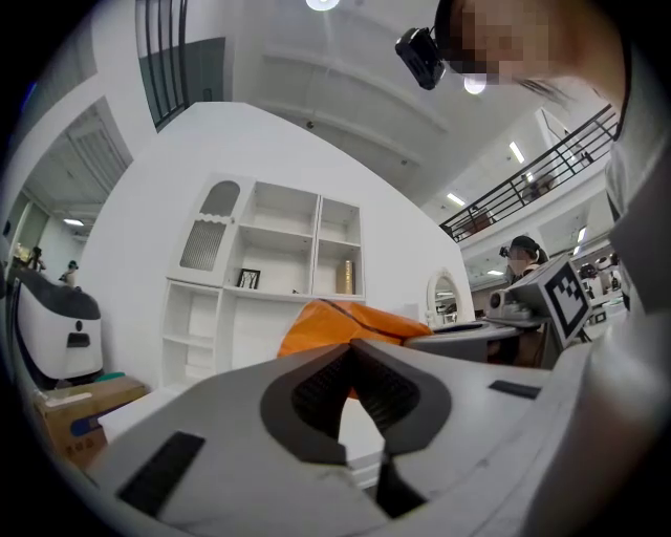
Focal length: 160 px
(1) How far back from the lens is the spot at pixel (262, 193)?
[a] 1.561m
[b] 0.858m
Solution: b
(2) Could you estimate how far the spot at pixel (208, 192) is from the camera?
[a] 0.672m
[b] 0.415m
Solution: a
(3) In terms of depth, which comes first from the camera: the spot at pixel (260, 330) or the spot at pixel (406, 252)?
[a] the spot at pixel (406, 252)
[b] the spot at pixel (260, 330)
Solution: b
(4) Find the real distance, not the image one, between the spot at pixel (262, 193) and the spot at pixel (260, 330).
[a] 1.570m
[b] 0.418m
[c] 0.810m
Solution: c
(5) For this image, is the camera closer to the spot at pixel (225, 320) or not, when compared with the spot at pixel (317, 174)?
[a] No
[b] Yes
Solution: b
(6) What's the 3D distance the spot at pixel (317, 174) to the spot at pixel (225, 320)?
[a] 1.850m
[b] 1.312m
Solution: b
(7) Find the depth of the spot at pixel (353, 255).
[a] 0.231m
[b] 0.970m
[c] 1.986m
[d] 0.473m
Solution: b
